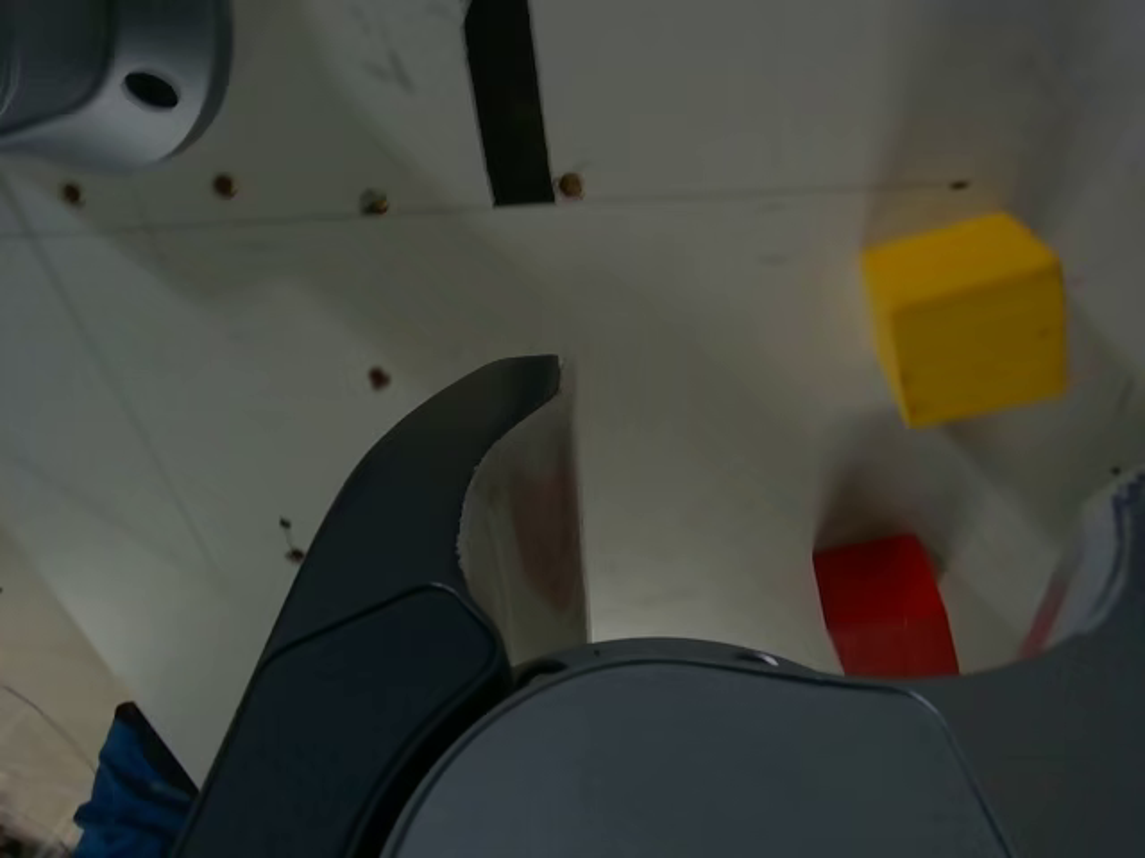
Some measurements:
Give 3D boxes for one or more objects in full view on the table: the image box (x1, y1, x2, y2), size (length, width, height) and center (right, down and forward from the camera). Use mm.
yellow cube: [864, 213, 1066, 427], [43, 41, 40], [109, -33, 200] mm
red block: [812, 534, 959, 677], [41, 35, 38], [119, 68, 270] mm

